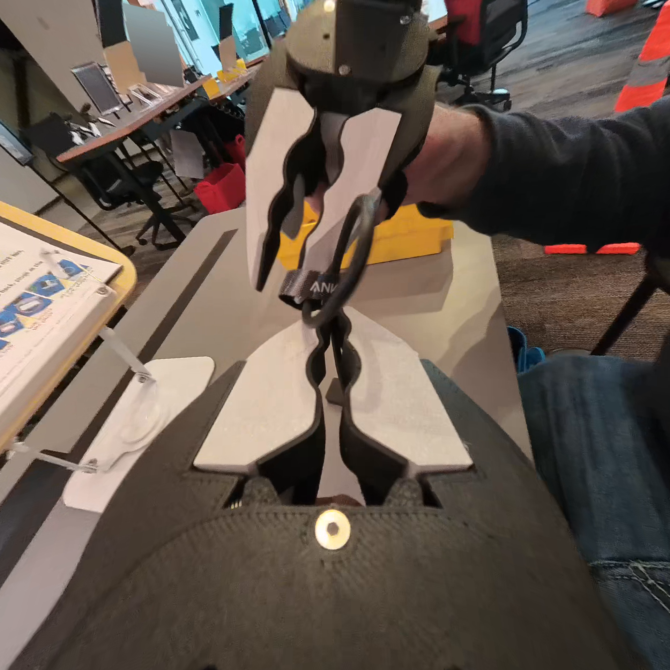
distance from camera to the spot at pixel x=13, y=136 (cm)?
215 cm

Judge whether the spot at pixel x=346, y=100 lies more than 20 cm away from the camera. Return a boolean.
false

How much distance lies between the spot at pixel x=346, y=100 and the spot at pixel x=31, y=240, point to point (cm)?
41 cm

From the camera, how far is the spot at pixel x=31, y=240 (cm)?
34 cm

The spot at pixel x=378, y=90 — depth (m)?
0.14 m

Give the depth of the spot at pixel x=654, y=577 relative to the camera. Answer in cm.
20 cm

